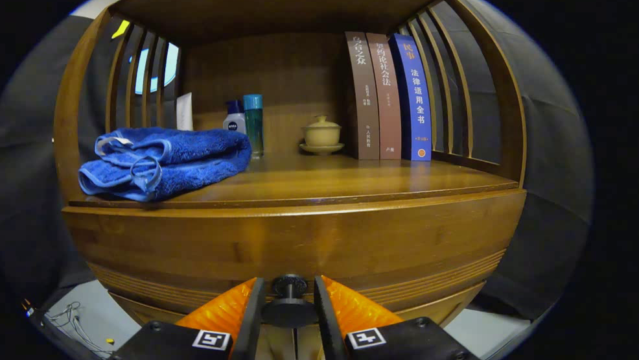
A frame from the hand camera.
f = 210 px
Query: I want to know how far the drawer at column 285, row 245 is from the camera. Answer in cm. Use a full sentence.
Result: The depth of the drawer at column 285, row 245 is 12.5 cm.
Query: The surface at column 280, row 218 — depth (cm)? Use a full sentence.
Result: The depth of the surface at column 280, row 218 is 12.2 cm.
Query: What's the distance to the surface at column 167, row 96 from the camera position (cm)? Use a full sentence.
Result: Looking through the camera, the surface at column 167, row 96 is about 34.8 cm away.
Query: Between the drawer at column 285, row 245 and the countertop at column 337, row 180, how far is it (cm)? Use a full sentence.
Result: The straight-line distance between the countertop at column 337, row 180 and the drawer at column 285, row 245 is 8.6 cm.
Query: Give me the depth of the countertop at column 337, row 180. Answer in cm. Use a full sentence.
Result: The countertop at column 337, row 180 is at a depth of 18.8 cm.
Query: depth check: the surface at column 247, row 179 vs the surface at column 407, row 218, which is farther
Use a full sentence.
Result: Between the surface at column 247, row 179 and the surface at column 407, row 218, the greater distance from the camera belongs to the surface at column 247, row 179.
Query: Less than 27 cm from the camera: is that where the surface at column 321, row 253 is?
Result: Yes
